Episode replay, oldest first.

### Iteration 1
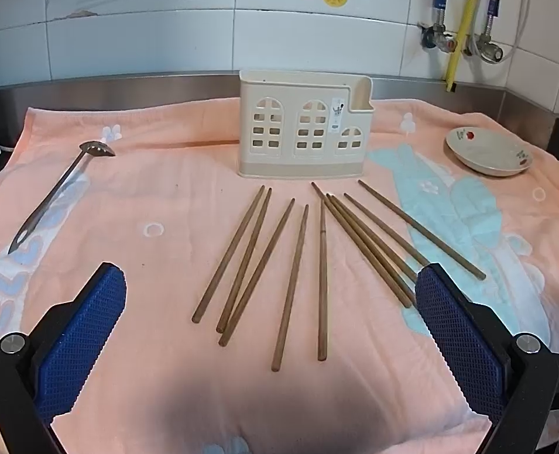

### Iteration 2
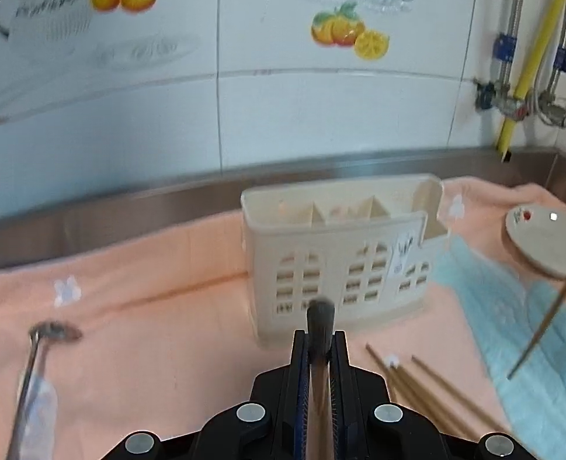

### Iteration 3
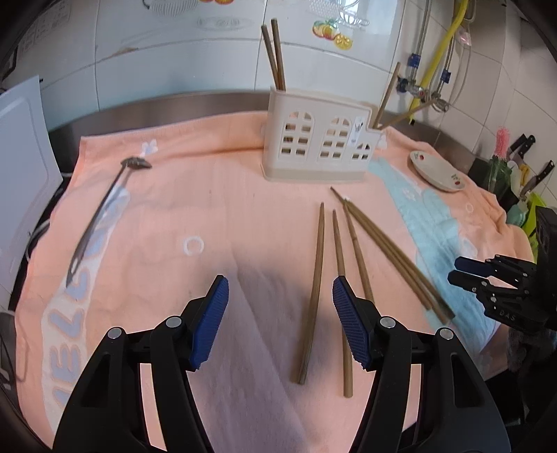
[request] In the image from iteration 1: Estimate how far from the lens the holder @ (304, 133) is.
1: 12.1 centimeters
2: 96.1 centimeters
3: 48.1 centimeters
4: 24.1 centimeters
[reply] 3
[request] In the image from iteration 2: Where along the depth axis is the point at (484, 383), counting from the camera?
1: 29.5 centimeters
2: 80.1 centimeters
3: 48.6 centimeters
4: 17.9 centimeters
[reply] 1

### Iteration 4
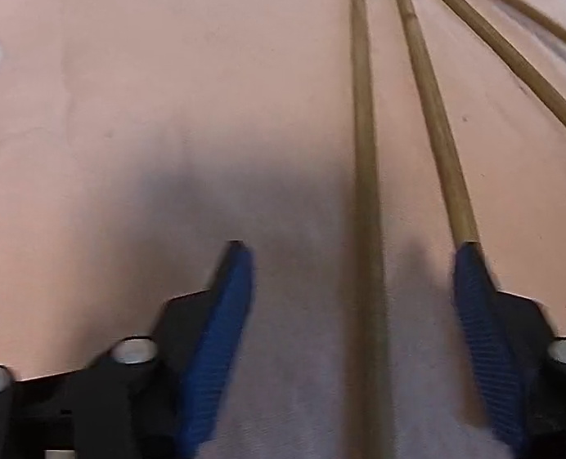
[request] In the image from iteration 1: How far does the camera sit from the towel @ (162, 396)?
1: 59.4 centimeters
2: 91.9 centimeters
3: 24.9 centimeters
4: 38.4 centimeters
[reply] 3
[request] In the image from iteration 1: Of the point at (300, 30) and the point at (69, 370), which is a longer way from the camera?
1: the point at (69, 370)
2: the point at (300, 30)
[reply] 2

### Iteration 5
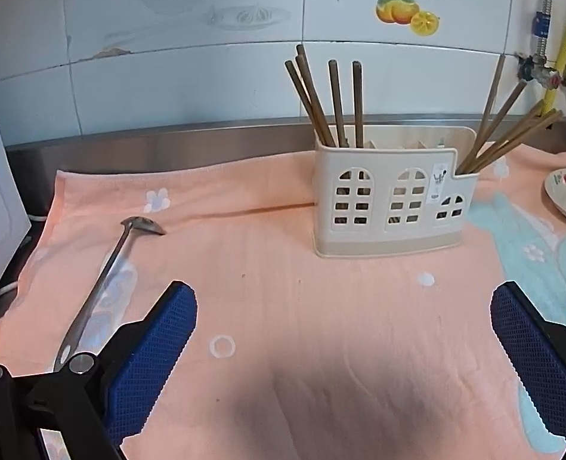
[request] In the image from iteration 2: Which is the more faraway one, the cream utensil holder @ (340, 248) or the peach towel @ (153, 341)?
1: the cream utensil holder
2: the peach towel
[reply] 2
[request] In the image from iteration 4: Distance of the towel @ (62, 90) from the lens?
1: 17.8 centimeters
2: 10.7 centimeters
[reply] 1
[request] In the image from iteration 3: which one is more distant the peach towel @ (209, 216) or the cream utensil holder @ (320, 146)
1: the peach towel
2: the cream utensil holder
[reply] 2
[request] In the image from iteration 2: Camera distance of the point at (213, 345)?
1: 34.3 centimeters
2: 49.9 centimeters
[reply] 1
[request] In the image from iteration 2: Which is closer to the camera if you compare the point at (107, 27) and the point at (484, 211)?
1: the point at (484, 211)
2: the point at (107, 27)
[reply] 2
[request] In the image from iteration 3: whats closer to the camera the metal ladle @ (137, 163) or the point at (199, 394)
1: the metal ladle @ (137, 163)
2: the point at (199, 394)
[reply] 2
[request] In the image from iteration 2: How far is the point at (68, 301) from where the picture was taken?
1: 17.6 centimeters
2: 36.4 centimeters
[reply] 2
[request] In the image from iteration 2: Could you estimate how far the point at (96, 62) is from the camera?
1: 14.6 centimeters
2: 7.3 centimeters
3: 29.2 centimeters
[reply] 3
